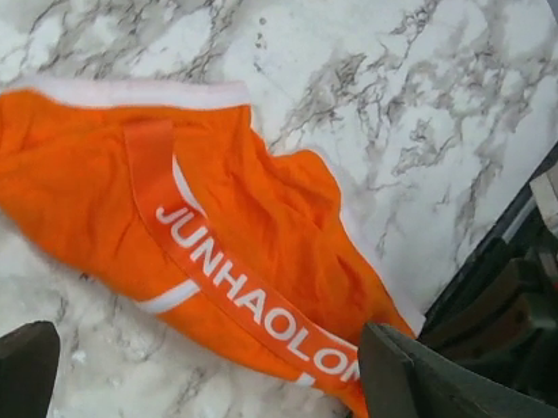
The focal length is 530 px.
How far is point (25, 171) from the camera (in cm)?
27.7
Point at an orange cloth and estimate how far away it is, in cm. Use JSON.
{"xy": [167, 202], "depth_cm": 31.2}
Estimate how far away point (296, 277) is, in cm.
37.5
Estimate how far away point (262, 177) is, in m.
0.361
